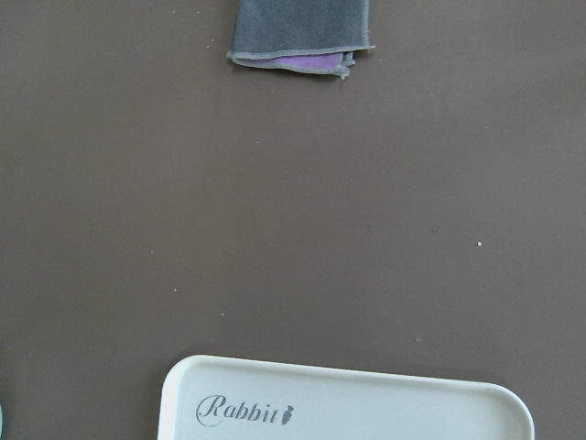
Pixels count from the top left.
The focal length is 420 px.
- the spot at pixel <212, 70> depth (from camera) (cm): 41.8
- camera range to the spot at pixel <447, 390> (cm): 34.6
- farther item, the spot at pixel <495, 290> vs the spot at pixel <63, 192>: spot at pixel <63, 192>
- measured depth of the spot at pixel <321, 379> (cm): 36.3
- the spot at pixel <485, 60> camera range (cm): 37.6
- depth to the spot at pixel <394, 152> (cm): 37.9
